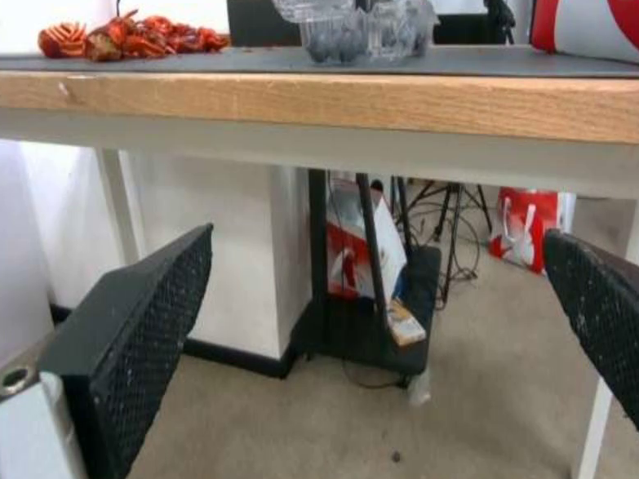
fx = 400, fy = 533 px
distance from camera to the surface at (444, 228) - 199.8 centimeters.
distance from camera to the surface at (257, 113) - 26.7 centimeters.
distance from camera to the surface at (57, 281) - 152.5 centimeters.
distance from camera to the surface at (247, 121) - 27.3 centimeters.
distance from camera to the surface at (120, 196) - 117.8 centimeters.
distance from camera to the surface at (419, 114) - 22.8 centimeters.
